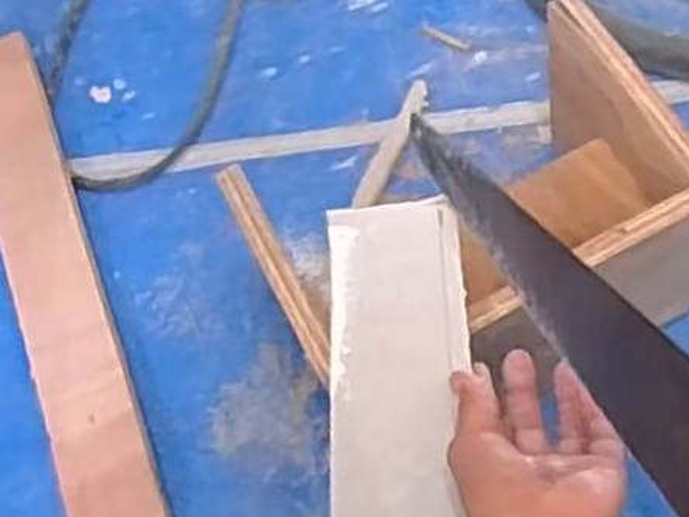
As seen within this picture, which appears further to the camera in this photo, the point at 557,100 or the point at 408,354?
the point at 557,100

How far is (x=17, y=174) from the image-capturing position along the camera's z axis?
3.285 feet

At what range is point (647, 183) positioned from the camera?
2.638 ft

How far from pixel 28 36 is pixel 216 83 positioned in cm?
20.7

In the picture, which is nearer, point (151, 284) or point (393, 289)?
point (393, 289)

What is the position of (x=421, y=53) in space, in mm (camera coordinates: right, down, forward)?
(75, -201, 1043)

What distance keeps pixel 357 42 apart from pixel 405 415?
511 millimetres

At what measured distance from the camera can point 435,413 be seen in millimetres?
651

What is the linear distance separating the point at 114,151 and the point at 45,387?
0.242 metres

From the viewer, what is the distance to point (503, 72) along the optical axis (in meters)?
1.001

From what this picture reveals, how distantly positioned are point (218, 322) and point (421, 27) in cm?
36.1

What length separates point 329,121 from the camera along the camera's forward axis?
3.351ft

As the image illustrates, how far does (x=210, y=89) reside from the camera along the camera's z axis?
3.465ft

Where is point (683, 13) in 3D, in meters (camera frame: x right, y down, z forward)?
(0.340, -0.246, 1.047)

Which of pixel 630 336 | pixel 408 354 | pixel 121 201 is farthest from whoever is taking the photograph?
pixel 121 201

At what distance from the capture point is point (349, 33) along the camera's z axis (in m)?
1.065

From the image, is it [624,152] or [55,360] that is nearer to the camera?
[624,152]

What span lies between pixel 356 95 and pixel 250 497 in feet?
1.302

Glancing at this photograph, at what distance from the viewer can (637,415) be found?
1.607 ft

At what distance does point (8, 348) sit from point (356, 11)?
46.2cm

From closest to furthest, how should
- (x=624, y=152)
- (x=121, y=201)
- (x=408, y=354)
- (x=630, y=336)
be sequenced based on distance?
(x=630, y=336), (x=408, y=354), (x=624, y=152), (x=121, y=201)

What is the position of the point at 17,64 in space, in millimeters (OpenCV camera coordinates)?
(-315, -188, 1053)

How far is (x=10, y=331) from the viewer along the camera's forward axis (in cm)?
96.9
